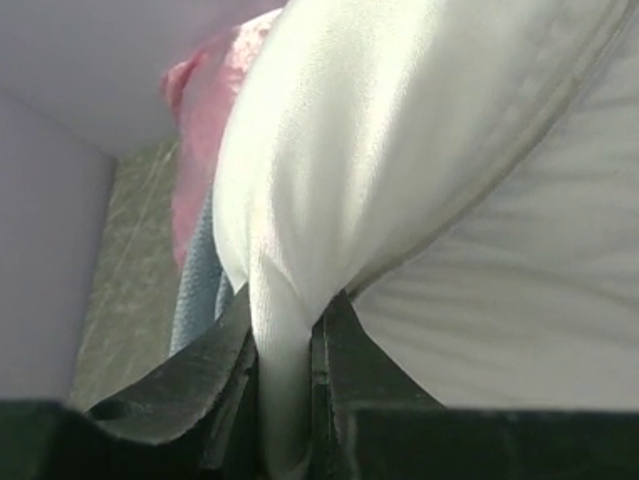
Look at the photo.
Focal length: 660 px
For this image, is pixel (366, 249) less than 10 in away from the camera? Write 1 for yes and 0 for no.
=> 1
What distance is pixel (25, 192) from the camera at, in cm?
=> Close to 104.7 cm.
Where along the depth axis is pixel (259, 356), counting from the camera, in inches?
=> Around 3.9 in.
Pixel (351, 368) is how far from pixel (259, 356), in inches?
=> It comes to 0.6 in.
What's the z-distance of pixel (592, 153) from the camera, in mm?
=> Depth: 193 mm.
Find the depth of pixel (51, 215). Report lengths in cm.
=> I'd estimate 107.3 cm.
